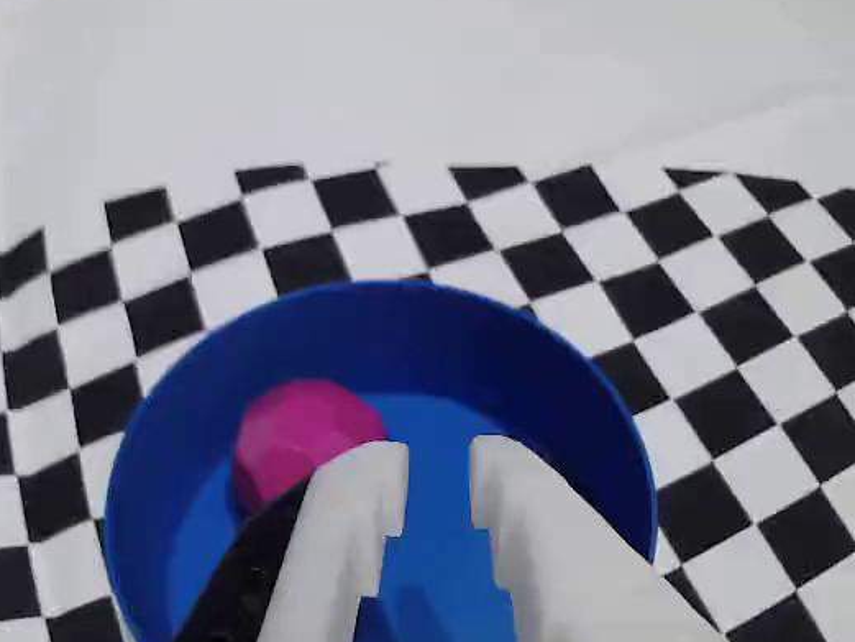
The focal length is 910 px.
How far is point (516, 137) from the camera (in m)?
0.27
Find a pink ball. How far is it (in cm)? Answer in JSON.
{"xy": [306, 422], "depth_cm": 17.2}
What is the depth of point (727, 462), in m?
0.20
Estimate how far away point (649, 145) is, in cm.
26.3
